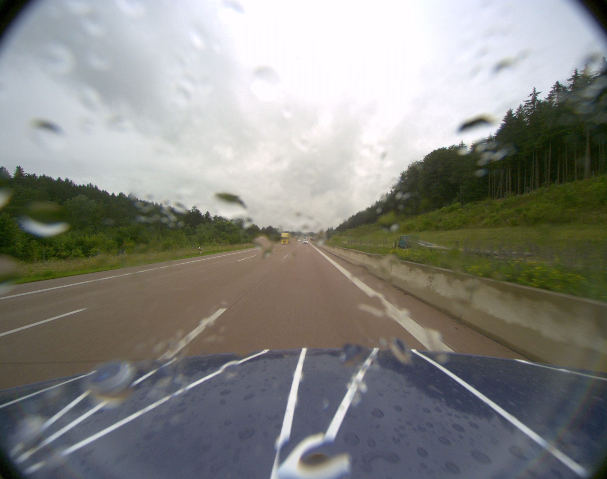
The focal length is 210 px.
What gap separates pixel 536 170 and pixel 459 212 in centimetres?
1659

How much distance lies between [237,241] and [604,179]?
83647 mm

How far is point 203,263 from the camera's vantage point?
17215 millimetres

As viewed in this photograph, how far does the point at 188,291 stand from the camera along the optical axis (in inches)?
291

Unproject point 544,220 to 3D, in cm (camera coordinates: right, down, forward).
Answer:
(3244, -283, 2886)

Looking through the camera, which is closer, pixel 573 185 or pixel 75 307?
pixel 75 307

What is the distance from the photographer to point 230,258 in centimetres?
2092

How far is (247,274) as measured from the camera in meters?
10.7

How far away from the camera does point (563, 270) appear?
10.8ft

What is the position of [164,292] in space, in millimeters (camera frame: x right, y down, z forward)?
(-4878, 1752, 7448)

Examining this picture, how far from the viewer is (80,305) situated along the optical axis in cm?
604

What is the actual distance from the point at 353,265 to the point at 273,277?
5.02 meters

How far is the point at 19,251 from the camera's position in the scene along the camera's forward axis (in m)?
22.5

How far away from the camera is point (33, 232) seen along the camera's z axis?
24581 mm

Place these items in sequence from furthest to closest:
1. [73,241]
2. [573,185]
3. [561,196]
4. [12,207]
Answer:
[12,207] > [573,185] > [561,196] > [73,241]

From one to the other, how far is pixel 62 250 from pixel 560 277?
131 feet

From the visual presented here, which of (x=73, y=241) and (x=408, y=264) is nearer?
(x=408, y=264)

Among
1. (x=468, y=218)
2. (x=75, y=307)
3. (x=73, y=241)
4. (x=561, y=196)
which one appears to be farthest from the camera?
(x=468, y=218)

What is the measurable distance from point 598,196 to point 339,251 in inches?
1474

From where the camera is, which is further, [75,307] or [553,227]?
[553,227]

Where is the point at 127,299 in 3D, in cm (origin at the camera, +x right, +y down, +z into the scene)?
(-535, 175, 643)

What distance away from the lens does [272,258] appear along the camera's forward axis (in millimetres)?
19518

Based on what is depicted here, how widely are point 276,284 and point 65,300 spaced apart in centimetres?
651
